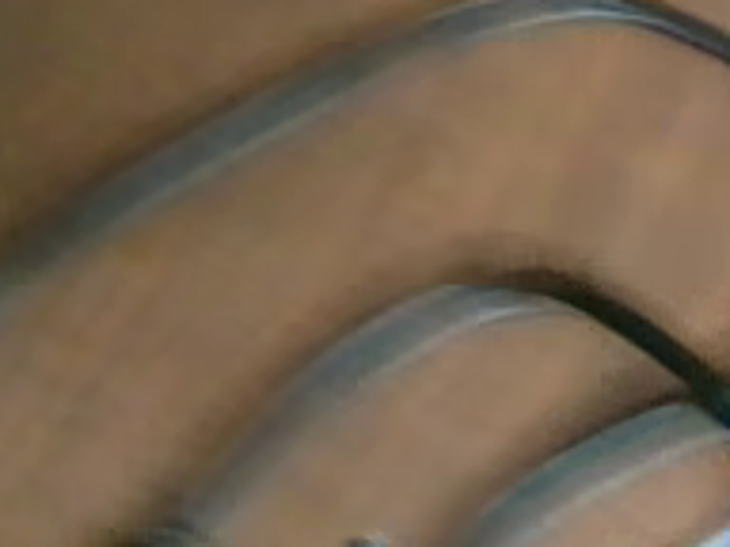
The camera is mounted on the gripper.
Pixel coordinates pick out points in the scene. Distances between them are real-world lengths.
The segment joining pixel (x=70, y=226) and pixel (x=172, y=241) has a length of 17 millimeters.
From where the picture was taken, pixel (x=484, y=104) is about 201 millimeters away.
The scene depth at pixel (x=271, y=81) is 199 millimeters.
The real-world distance between pixel (x=321, y=252) and pixel (x=271, y=81) is approximately 29 millimeters.
The picture puts pixel (x=598, y=252) at a depth of 199 millimeters.
The distance between the camera and pixel (x=172, y=241) comes out to 195 millimeters.
From where the picture was taken, pixel (x=321, y=252) is about 196 millimeters away.
